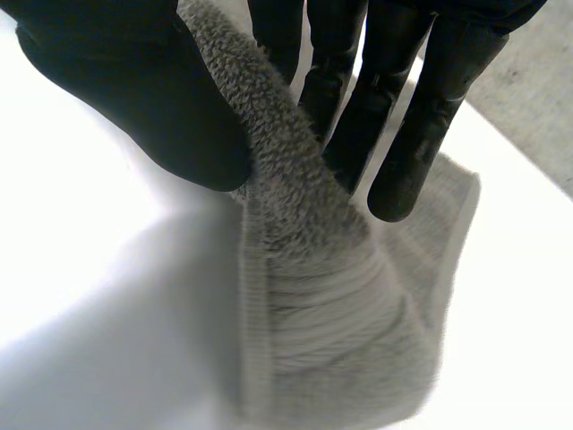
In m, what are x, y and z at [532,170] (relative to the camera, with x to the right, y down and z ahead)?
(0.410, -0.068, 0.576)

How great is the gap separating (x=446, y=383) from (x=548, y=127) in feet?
1.618

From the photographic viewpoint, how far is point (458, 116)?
1.914 ft

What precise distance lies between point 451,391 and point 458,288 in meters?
0.106

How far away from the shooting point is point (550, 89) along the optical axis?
1.815 ft

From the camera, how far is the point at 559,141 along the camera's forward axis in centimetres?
56.8

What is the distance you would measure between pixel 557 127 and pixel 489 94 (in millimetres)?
117

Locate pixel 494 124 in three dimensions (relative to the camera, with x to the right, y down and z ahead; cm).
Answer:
(37.1, -15.5, 61.5)

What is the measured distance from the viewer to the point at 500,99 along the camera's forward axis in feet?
1.972

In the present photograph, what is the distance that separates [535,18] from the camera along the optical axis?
0.536 metres

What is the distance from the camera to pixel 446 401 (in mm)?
288

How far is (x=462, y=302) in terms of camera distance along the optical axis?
13.76 inches

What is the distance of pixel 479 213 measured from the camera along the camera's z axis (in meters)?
0.444

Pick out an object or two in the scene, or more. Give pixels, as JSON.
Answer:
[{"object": "towel", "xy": [313, 296]}]
